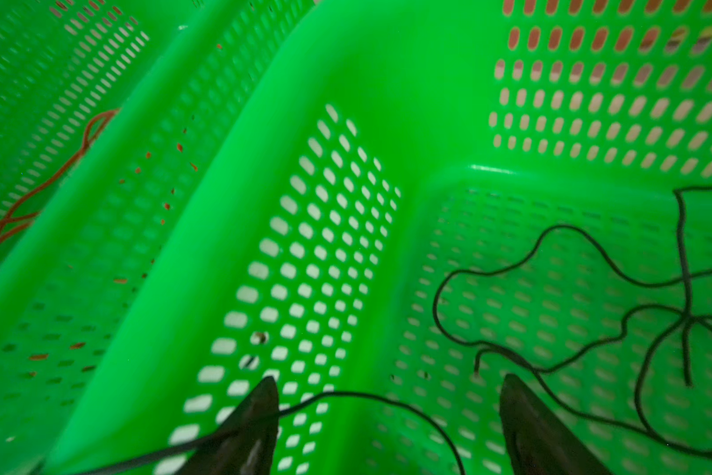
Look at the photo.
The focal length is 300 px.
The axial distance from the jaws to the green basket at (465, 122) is 3.8 inches.
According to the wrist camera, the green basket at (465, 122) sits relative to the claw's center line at 2.4 inches up.
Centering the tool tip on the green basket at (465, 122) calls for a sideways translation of 1.5 inches right.
